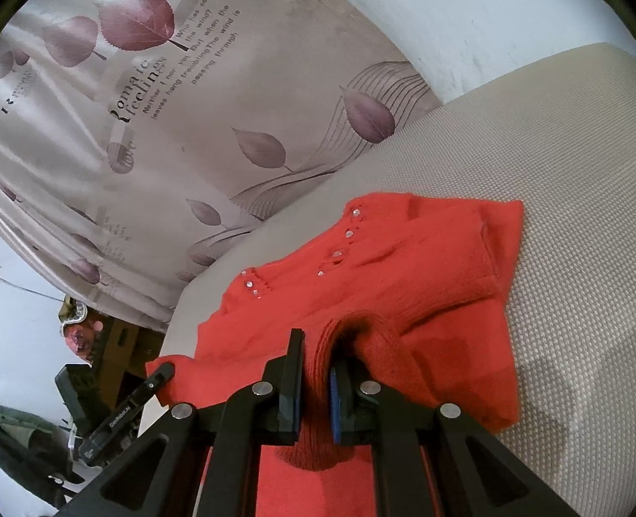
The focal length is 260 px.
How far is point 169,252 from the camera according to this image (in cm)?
60.6

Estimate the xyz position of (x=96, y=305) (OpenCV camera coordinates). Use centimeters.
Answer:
(-103.1, 20.8, 88.5)

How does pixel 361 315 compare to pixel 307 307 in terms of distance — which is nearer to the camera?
pixel 361 315

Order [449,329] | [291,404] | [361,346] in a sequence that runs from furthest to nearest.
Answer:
[449,329], [361,346], [291,404]

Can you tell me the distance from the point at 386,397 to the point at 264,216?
1.416 feet

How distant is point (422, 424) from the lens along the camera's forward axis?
64 millimetres

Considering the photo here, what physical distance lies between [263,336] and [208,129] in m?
0.28

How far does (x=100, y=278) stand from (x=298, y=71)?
954 millimetres

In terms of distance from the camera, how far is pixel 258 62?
244mm

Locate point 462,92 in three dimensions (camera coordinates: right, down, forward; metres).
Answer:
(0.179, -0.209, 0.242)

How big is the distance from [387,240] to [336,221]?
0.12m

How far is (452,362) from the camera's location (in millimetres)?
114

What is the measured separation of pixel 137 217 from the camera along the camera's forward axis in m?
0.50

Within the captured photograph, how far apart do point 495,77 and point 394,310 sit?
31.2cm

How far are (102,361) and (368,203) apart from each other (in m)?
1.34

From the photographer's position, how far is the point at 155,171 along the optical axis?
1.358ft

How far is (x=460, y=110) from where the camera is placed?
23.2 cm

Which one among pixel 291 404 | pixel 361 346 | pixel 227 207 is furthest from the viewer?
pixel 227 207

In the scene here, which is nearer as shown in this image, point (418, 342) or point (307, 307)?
point (418, 342)

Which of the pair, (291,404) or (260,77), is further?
(260,77)

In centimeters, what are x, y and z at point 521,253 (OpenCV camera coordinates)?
(12.6, -0.4, 12.7)

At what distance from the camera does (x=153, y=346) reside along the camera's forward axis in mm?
1073

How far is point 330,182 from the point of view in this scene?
1.183ft
